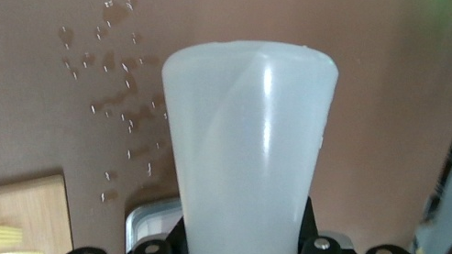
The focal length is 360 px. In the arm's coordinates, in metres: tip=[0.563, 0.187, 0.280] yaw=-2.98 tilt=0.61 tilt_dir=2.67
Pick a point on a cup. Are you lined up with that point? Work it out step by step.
Cup: pixel (248, 103)
Where the gripper would land if lowered straight down: (132, 37)
Offset right in the image: about -0.007 m (measured parallel to the ground, though from here the point appears right of the landing spot)
Offset up in the image: about 0.069 m (measured parallel to the ground, though from here the point appears below the landing spot)
Image right, in the arm's axes = (cos(yaw), sin(yaw)) = (cos(-2.98), sin(-2.98)) = (-0.987, -0.161)
Image up, in the arm's axes = (-sin(yaw), cos(yaw)) = (0.161, -0.987)
Move = offset right * image right + offset up * image up = -0.007 * (-0.987, -0.161) + 0.069 * (0.161, -0.987) = (0.018, -0.067) m
Target = tip + move = (0.563, 0.187) + (0.018, -0.067) = (0.581, 0.120) m
Distance to move = sqrt(0.018^2 + (-0.067)^2) = 0.069 m
Lined up (within 0.02 m)? 0.069 >= 0.02, so no
